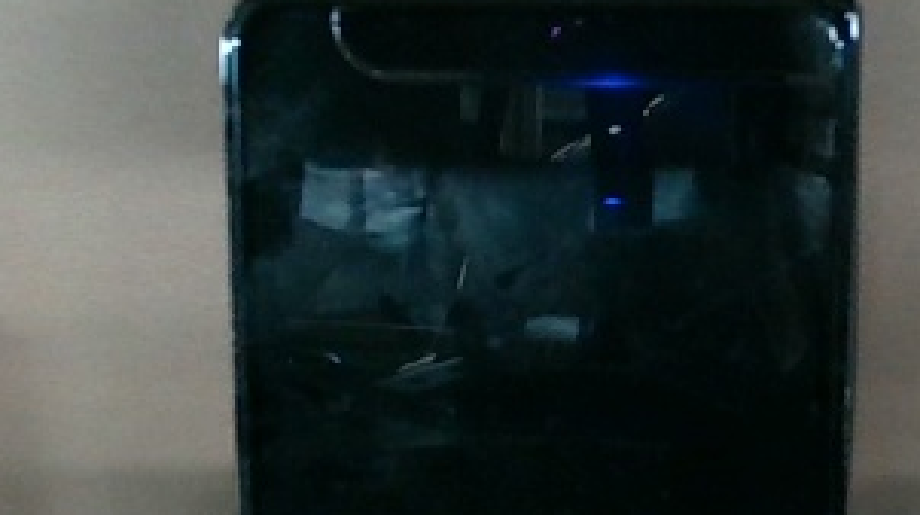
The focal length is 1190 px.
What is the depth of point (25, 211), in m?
0.162
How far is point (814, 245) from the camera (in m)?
0.130
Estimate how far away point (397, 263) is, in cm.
13.2
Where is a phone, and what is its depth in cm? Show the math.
Location: (543, 211)
Edges: (239, 415), (848, 415)
Size in the image = 848 - 239 = 609 px
Physical size: about 7.0 cm
Distance from the camera = focal length * physical size / size in the image = 1190 * 7.0 / 609 = 13.7 cm
